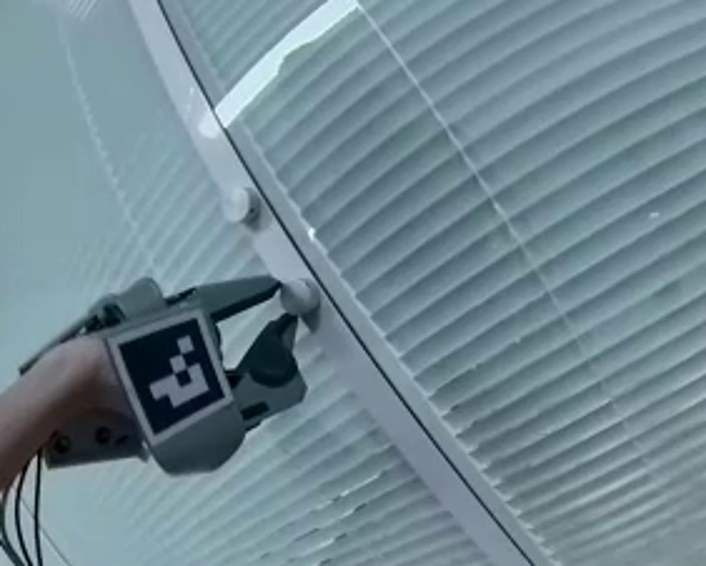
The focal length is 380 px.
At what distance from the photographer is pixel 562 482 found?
0.912 ft

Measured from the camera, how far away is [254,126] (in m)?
0.39

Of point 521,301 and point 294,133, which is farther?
point 294,133

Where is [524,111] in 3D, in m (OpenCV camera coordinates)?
(0.122, -0.142, 0.279)

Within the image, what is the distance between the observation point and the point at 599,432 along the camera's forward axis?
261 mm

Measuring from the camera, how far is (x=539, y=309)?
282 millimetres

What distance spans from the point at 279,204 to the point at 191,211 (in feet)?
0.43

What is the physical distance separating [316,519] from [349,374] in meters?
0.22

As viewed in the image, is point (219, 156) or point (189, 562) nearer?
point (219, 156)

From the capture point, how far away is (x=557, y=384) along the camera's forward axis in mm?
277

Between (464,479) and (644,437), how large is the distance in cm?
17.4

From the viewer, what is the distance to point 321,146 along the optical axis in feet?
1.18

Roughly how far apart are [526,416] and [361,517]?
23.1cm

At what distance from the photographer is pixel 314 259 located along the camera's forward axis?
35.3 centimetres

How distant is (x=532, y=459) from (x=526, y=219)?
21.6cm

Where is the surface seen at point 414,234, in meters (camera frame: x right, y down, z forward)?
(0.049, -0.041, 0.326)

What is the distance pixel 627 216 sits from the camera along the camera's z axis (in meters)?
0.25

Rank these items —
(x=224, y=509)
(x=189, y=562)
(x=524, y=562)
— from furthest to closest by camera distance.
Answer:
(x=189, y=562) > (x=224, y=509) > (x=524, y=562)

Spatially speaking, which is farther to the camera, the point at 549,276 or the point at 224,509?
the point at 224,509

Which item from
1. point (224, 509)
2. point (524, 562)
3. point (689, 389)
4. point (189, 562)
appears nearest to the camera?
point (689, 389)

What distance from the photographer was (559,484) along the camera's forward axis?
0.916 feet

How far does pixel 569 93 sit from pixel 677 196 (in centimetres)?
11.7

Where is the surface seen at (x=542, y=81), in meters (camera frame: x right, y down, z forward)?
(0.132, -0.168, 0.272)
